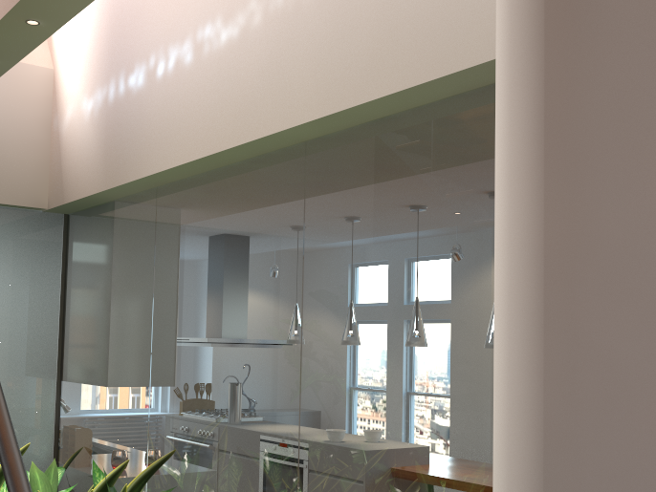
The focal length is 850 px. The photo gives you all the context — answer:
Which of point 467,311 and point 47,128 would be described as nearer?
point 467,311

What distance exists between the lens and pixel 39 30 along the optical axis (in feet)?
10.6

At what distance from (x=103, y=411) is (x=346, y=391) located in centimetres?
200

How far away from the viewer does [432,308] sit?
2.51 m

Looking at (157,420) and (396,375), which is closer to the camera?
(396,375)

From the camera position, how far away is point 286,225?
124 inches

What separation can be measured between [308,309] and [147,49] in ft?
5.34

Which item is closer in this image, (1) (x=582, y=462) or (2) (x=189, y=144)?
(1) (x=582, y=462)

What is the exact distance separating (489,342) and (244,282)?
1281 mm

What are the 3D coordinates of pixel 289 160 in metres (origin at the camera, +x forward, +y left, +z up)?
(3.17, 0.14, 0.32)

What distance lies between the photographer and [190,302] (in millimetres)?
3677

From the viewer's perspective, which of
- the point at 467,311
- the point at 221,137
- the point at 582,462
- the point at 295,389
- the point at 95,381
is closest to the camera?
the point at 582,462

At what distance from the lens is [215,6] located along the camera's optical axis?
11.2 ft

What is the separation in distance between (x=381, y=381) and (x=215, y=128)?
1.27m

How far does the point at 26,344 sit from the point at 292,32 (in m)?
2.73

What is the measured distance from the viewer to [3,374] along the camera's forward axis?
466 centimetres

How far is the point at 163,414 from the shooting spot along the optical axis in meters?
3.80

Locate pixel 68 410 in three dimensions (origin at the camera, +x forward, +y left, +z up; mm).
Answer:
(4709, 1470, -931)

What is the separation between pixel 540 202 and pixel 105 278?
12.2 ft

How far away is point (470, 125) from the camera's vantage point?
2457 millimetres

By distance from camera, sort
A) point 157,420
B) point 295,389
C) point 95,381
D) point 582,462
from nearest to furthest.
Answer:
point 582,462 < point 295,389 < point 157,420 < point 95,381

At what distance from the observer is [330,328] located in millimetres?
2882

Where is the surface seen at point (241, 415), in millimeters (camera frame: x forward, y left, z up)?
(3278, 338, -662)
